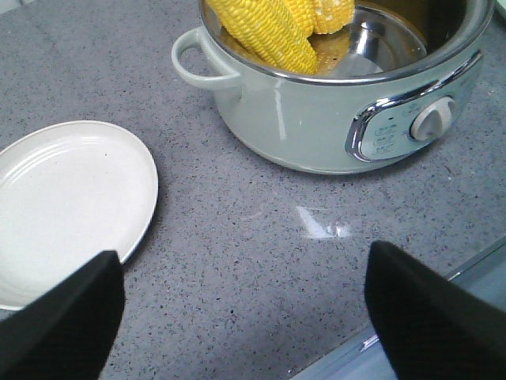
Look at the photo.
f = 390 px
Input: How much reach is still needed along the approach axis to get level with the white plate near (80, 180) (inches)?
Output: The forward distance from the fingertips along the tool axis to the white plate near (80, 180) is 11 in.
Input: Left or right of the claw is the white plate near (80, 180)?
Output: Relative to the gripper, the white plate near (80, 180) is on the left.
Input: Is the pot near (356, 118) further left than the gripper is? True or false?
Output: false
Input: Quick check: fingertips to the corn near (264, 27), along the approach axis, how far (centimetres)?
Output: Looking down the gripper's axis, the fingertips are behind the corn near (264, 27) by 23 cm.
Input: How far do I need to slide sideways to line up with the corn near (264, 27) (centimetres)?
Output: The off-center distance of the corn near (264, 27) from the gripper centerline is 2 cm to the right.
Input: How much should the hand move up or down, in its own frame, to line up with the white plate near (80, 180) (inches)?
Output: In gripper coordinates, the vertical correction needed to align with the white plate near (80, 180) is 3 in down.
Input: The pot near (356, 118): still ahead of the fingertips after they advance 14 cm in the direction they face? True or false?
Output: true
